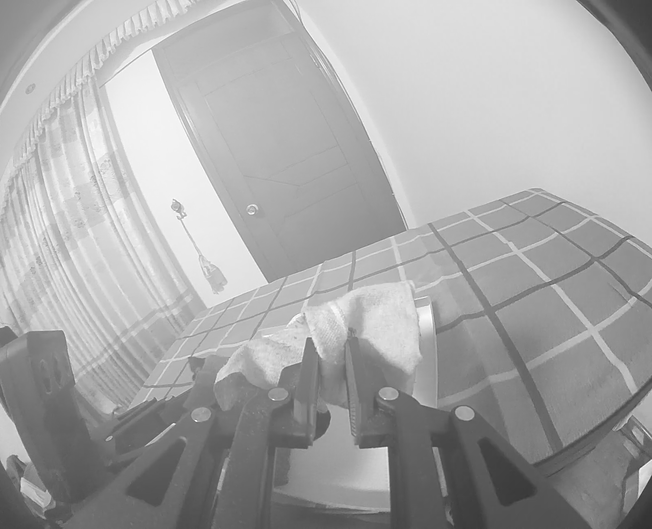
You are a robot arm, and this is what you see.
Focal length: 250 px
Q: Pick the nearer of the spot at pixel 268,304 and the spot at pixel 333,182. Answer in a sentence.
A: Comparing the spot at pixel 268,304 and the spot at pixel 333,182, the smaller distance from the camera belongs to the spot at pixel 268,304.
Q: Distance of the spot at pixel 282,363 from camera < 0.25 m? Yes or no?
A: Yes.
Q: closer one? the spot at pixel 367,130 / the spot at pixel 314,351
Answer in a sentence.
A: Comparing how far the spot at pixel 367,130 and the spot at pixel 314,351 are from the camera, the nearer is the spot at pixel 314,351.
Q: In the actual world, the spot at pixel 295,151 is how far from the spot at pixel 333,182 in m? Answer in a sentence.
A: The distance from the spot at pixel 295,151 to the spot at pixel 333,182 is 0.27 m.
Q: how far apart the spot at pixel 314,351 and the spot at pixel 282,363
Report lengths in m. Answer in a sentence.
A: The spot at pixel 314,351 and the spot at pixel 282,363 sit about 0.02 m from each other.
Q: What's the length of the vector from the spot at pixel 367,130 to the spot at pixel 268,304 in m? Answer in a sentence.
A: The spot at pixel 367,130 and the spot at pixel 268,304 are 1.18 m apart.
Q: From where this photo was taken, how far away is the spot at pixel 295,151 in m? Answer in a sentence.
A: Looking through the camera, the spot at pixel 295,151 is about 1.22 m away.
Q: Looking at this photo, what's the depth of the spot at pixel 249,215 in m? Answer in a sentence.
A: The distance between the camera and the spot at pixel 249,215 comes out to 1.30 m.
